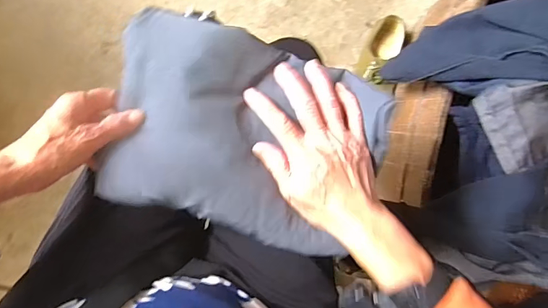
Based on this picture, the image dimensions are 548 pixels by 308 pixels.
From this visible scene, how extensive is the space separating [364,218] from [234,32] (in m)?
0.21

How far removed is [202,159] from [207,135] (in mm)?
23

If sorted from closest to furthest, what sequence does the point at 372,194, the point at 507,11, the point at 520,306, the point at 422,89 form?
the point at 372,194
the point at 507,11
the point at 520,306
the point at 422,89

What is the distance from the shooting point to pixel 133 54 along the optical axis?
0.39 meters

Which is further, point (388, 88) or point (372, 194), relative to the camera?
point (388, 88)

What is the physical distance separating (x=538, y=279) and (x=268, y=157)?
0.45 metres

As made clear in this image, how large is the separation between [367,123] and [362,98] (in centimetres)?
2.5

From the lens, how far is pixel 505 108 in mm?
577

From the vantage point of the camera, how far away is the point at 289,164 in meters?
0.40

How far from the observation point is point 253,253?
426mm

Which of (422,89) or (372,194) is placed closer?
(372,194)

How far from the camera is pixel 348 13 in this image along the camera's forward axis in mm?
972

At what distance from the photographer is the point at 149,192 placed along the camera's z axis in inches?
14.34

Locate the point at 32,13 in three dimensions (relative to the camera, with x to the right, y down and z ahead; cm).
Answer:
(-53.0, -30.9, 85.2)

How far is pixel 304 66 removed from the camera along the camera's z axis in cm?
41.0

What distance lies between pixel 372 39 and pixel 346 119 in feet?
2.12

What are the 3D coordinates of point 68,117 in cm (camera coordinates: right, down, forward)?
(-18.3, -3.3, 34.9)

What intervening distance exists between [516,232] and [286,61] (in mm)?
422

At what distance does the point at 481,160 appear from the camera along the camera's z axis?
611mm

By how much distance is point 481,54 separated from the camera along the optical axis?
24.25 inches

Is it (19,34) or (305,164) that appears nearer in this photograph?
(305,164)

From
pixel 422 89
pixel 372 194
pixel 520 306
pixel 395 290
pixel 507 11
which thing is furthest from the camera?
pixel 422 89

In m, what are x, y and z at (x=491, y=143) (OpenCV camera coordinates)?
(0.301, -0.014, 0.591)
